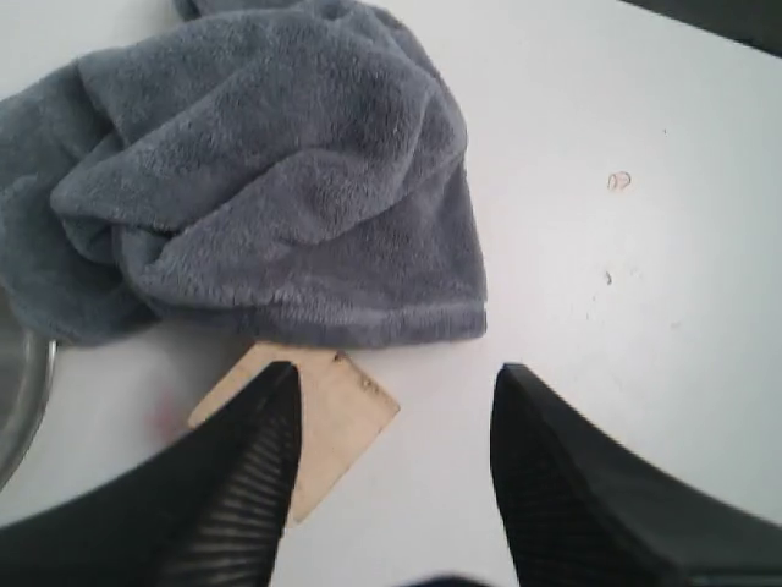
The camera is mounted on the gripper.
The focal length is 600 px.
gripper advance to level with the grey towel near (x=248, y=170)	210 mm
distance, fingertips to the plate near (x=26, y=351)	350 mm
the grey towel near (x=248, y=170) lateral side relative to the gripper	left
Vertical direction from the gripper's centerline to the grey towel near (x=248, y=170) in wrist view	up
